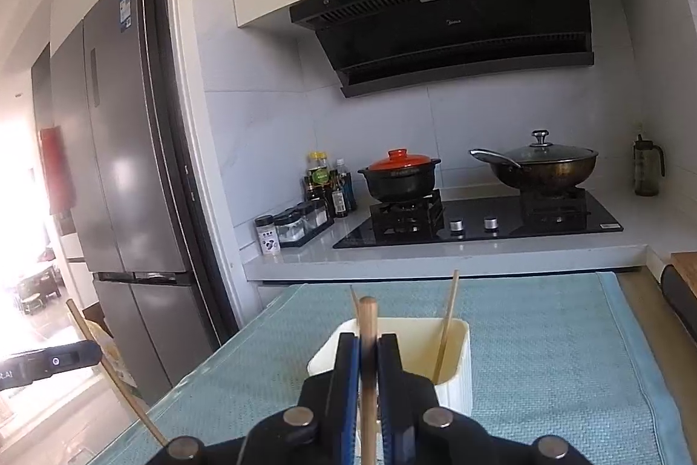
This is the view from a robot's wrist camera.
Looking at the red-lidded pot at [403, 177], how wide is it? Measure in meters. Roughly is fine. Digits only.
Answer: 0.20
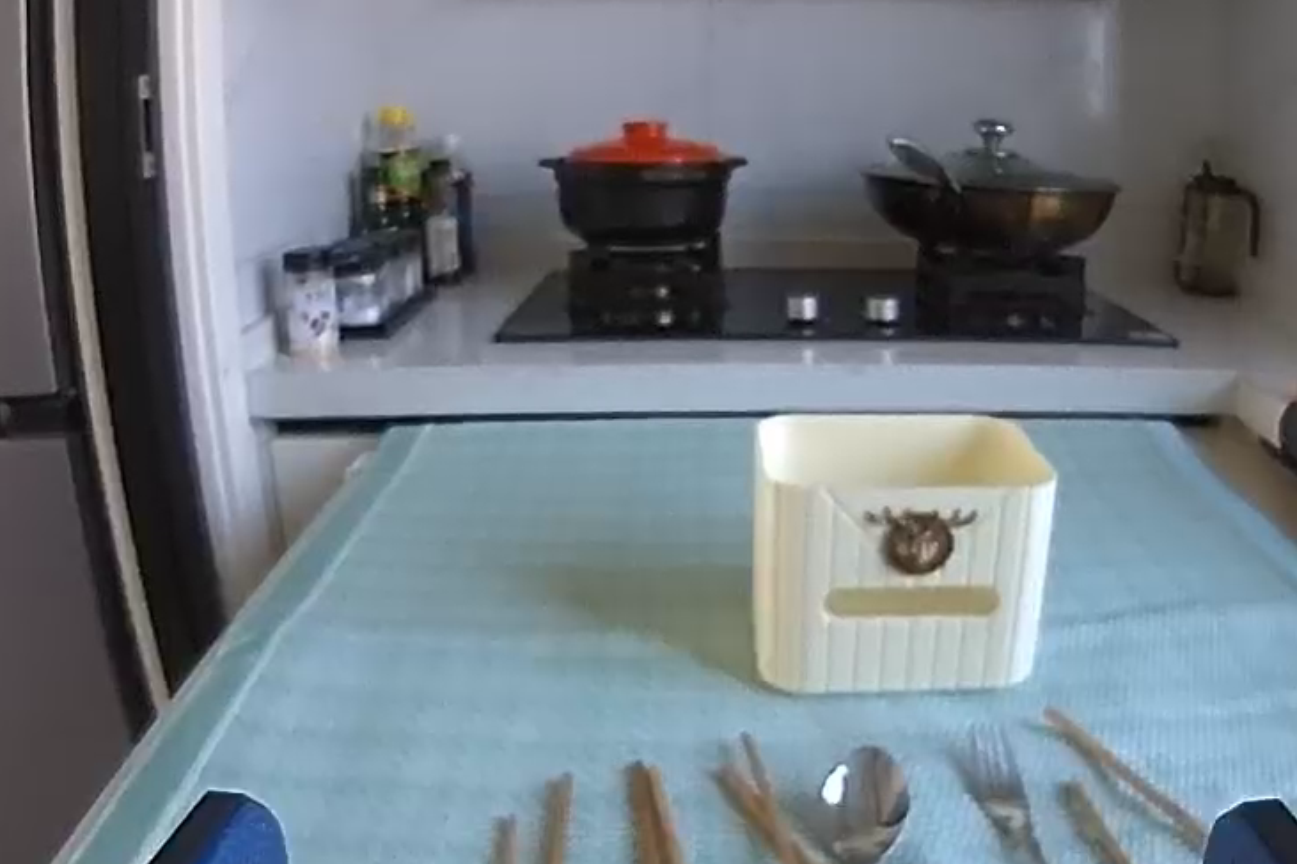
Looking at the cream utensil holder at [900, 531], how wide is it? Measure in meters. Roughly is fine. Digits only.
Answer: 0.16
